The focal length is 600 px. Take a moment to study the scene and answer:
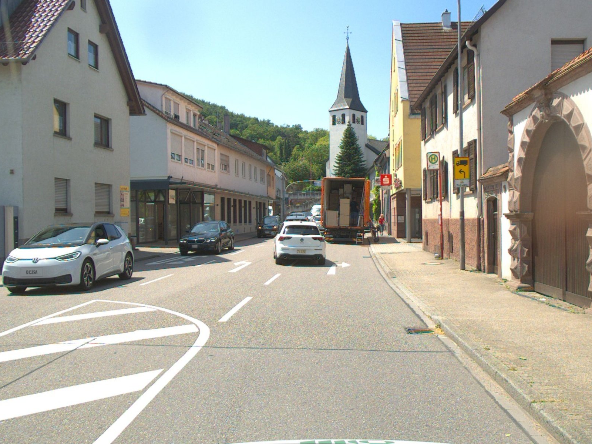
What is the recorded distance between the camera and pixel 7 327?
866cm

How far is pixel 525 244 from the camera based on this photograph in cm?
1360

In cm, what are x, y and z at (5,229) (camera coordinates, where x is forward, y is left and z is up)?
(2024, 967, -26)

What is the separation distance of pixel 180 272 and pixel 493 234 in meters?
9.42

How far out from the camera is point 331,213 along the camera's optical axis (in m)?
36.8

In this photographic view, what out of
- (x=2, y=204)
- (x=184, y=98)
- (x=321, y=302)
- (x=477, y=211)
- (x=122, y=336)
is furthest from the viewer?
(x=184, y=98)

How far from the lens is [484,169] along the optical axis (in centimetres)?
1658

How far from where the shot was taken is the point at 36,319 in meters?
9.56

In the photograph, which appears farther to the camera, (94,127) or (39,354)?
(94,127)

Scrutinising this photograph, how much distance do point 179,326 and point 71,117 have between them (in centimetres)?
1838

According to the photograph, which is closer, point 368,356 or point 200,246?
point 368,356

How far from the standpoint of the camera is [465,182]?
1700cm

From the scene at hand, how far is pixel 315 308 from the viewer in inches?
412

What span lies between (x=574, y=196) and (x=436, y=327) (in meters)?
4.61

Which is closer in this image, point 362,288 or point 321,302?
point 321,302

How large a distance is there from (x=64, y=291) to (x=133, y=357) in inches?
316

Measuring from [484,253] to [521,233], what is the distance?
3.06m

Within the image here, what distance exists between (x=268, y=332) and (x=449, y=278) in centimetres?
849

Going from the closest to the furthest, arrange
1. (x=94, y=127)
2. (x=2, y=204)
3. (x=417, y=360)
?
(x=417, y=360) < (x=2, y=204) < (x=94, y=127)

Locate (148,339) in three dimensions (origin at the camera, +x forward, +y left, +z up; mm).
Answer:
(7685, 1881, -1427)

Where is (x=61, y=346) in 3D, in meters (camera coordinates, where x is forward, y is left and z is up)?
(7.26, 2.81, -1.42)

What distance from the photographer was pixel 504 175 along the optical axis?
47.3 feet

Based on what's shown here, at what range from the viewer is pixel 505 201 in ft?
48.3
